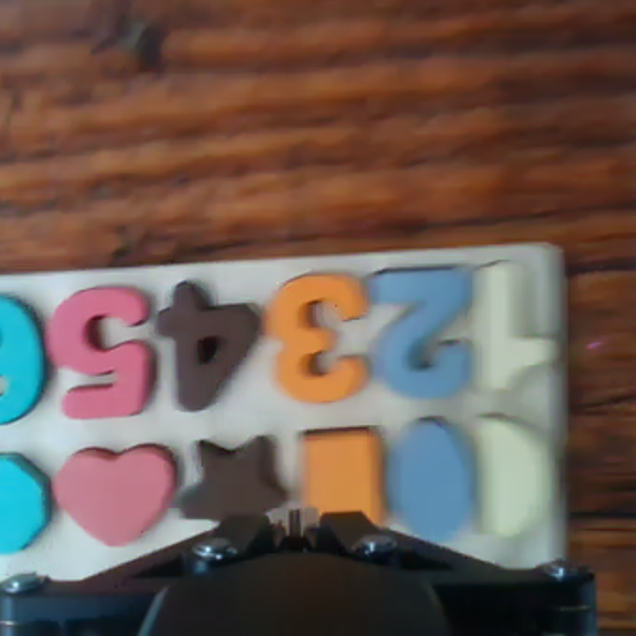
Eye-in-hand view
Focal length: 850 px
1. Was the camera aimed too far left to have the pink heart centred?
no
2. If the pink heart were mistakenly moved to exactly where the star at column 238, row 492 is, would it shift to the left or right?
right
